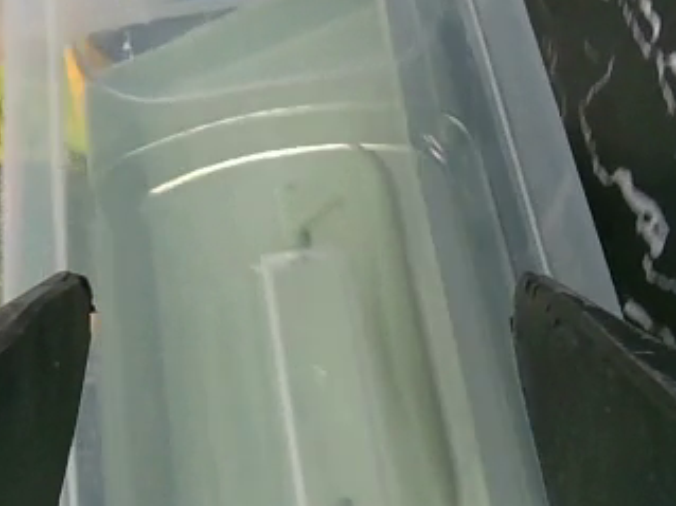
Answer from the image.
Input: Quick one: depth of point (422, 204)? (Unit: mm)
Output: Around 306 mm.
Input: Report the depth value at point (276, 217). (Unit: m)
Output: Around 0.321 m.
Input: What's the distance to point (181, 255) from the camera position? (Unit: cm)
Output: Around 33.9 cm.
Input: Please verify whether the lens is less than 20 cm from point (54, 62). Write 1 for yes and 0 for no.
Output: 0
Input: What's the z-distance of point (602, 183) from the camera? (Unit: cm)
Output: Around 47.7 cm.
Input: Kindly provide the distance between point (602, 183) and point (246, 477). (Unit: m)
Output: Around 0.279 m.
